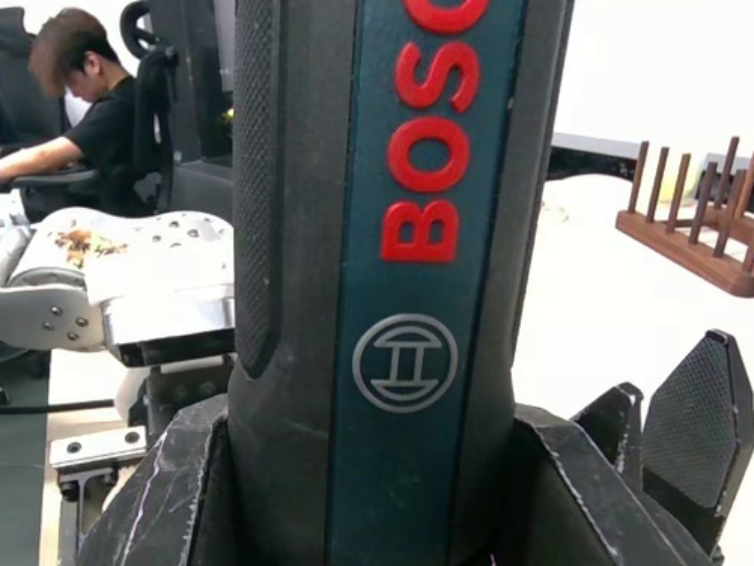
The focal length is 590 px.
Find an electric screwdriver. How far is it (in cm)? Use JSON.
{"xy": [396, 109], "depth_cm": 5.7}
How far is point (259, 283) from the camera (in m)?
0.064
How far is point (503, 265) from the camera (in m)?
0.063
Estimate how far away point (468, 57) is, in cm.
5.7
